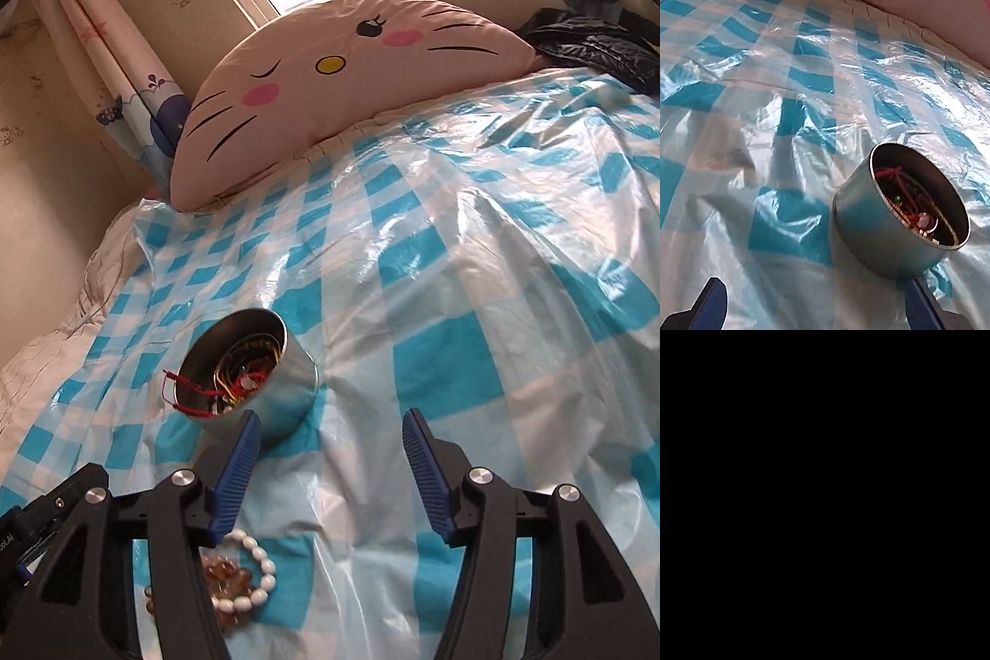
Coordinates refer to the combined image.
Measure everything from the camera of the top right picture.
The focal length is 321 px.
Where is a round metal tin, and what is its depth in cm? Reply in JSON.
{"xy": [899, 221], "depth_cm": 19.1}
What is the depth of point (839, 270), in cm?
20.2
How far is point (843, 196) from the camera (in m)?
0.233
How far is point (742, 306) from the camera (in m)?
0.160
